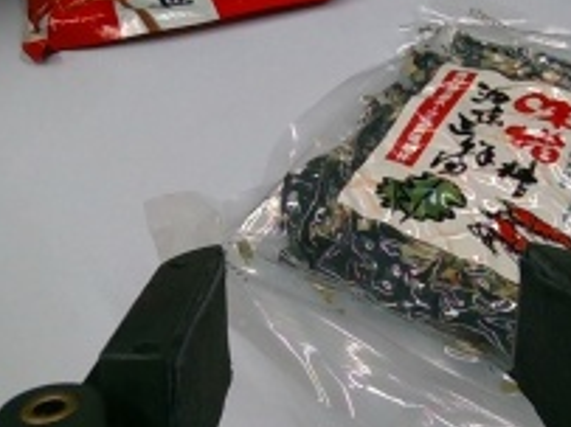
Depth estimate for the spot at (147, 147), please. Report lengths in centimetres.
30.7 centimetres

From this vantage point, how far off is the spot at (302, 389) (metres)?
0.214 metres

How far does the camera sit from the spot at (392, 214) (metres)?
0.244 metres

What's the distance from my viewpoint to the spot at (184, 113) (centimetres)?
32.3 centimetres

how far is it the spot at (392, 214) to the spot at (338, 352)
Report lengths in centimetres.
6.1 centimetres

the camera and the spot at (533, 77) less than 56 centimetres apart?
yes

